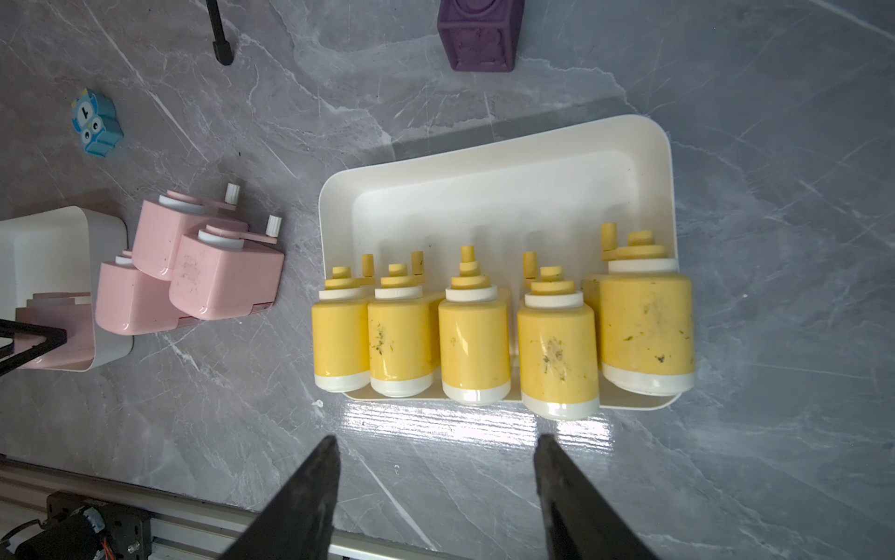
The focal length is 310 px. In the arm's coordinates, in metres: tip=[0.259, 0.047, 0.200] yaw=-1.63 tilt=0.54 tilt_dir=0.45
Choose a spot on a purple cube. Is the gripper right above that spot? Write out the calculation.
Purple cube: at (480, 26)
Spot straight below the gripper: (486, 360)
Error right in the image ~ -0.010 m
Error up in the image ~ 0.218 m
Image right, in the arm's axes = (cos(yaw), sin(yaw)) = (cos(-1.63), sin(-1.63)) = (-0.059, -0.998)
Image up, in the arm's axes = (-sin(yaw), cos(yaw)) = (0.998, -0.059)
Move = error right * image right + error up * image up = -0.010 * (-0.059, -0.998) + 0.218 * (0.998, -0.059) = (0.218, -0.003) m
Target = tip + move = (0.259, 0.047) + (0.218, -0.003) = (0.477, 0.044) m
Distance to move = sqrt(0.218**2 + (-0.003)**2) = 0.218 m
Lined up (within 0.02 m)? 0.218 >= 0.02, so no
